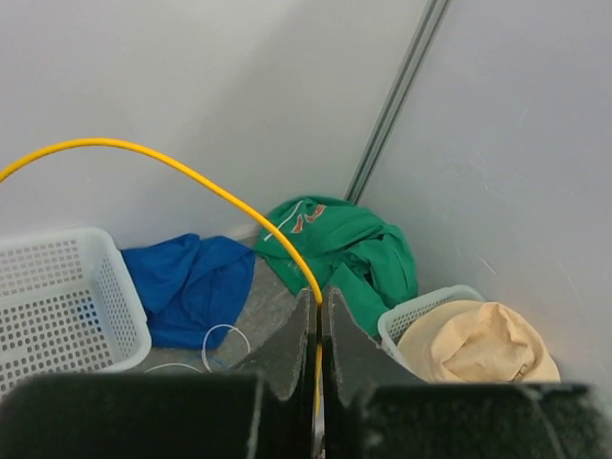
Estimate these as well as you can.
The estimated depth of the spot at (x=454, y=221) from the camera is 86.1 centimetres.
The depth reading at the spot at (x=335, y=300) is 12.8 centimetres.
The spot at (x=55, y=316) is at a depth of 69.3 centimetres.
